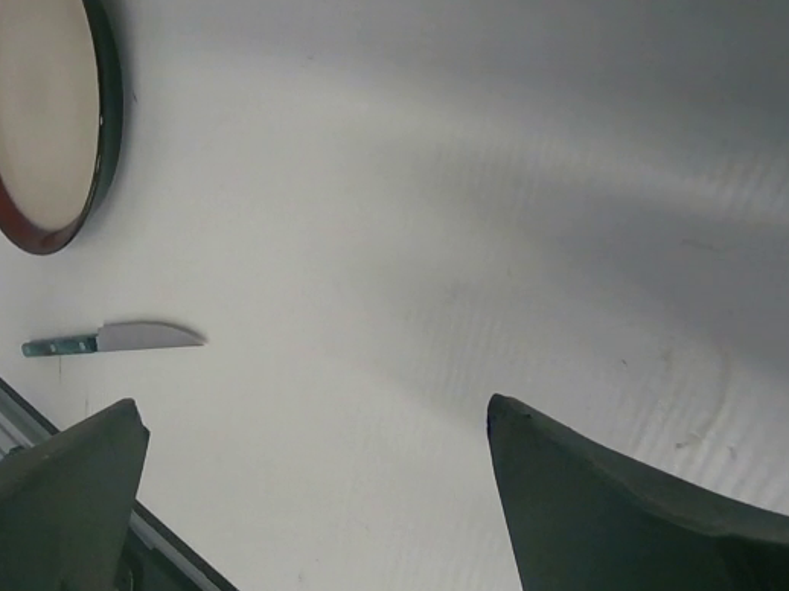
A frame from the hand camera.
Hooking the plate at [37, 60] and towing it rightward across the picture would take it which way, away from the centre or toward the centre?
Toward the centre.
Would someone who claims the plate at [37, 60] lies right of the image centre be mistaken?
Yes.
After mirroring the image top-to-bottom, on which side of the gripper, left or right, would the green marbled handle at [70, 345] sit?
Left.
